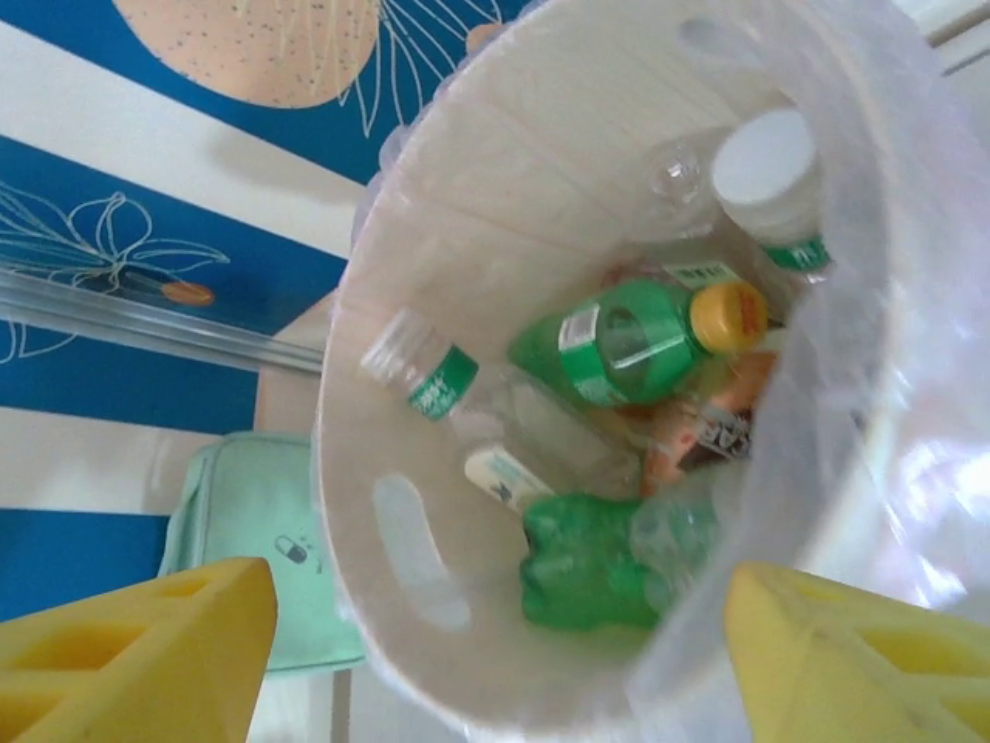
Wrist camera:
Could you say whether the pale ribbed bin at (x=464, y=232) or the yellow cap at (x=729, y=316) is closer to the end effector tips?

the yellow cap

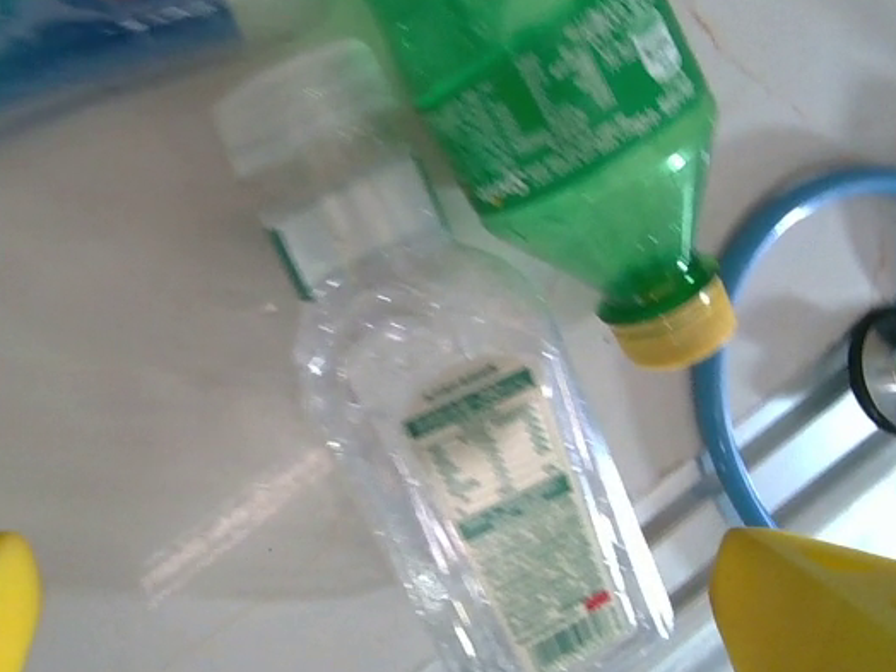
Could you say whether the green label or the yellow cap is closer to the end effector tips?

the green label

